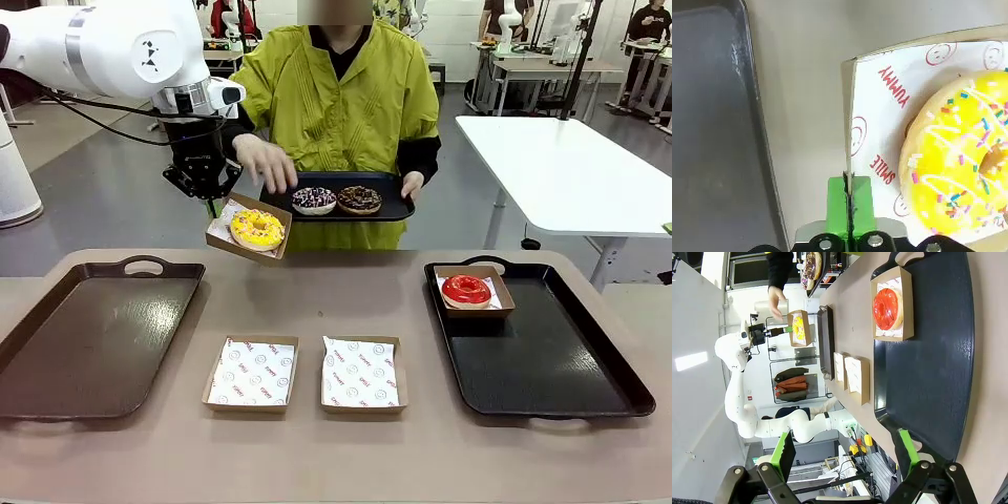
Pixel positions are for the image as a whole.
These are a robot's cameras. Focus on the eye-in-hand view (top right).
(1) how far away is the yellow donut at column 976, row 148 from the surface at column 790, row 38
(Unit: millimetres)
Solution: The distance of the surface at column 790, row 38 from the yellow donut at column 976, row 148 is about 233 mm.
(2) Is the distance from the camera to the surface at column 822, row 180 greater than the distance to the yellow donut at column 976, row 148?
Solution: yes
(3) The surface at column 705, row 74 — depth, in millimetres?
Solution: In this image, the depth of the surface at column 705, row 74 is roughly 345 mm.
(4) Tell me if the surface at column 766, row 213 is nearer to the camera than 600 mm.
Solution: yes
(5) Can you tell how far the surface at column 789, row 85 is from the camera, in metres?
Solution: Along the camera's viewing axis, the surface at column 789, row 85 is 0.356 m out.
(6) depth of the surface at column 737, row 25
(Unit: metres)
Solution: The camera is separated from the surface at column 737, row 25 by 0.330 m.
